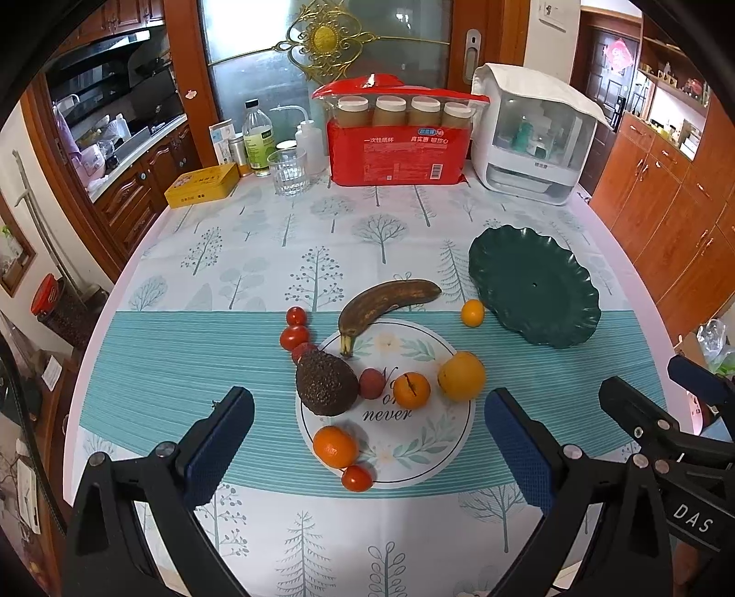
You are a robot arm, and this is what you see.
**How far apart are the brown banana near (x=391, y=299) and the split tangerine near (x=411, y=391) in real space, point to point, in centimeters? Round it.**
The distance of the brown banana near (x=391, y=299) from the split tangerine near (x=411, y=391) is about 12 centimeters.

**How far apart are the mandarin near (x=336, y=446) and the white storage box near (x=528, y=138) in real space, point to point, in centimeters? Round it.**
The distance of the mandarin near (x=336, y=446) from the white storage box near (x=528, y=138) is about 64 centimeters.

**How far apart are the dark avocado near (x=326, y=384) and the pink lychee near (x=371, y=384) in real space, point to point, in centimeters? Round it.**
The distance of the dark avocado near (x=326, y=384) from the pink lychee near (x=371, y=384) is about 5 centimeters.

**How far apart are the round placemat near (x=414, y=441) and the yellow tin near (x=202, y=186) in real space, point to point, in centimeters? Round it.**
The distance of the round placemat near (x=414, y=441) from the yellow tin near (x=202, y=186) is about 65 centimeters.

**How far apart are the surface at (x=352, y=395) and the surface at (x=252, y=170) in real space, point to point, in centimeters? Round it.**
The distance of the surface at (x=352, y=395) from the surface at (x=252, y=170) is about 62 centimeters.

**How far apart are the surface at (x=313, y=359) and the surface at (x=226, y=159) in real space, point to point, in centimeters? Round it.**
The distance of the surface at (x=313, y=359) from the surface at (x=226, y=159) is about 64 centimeters.

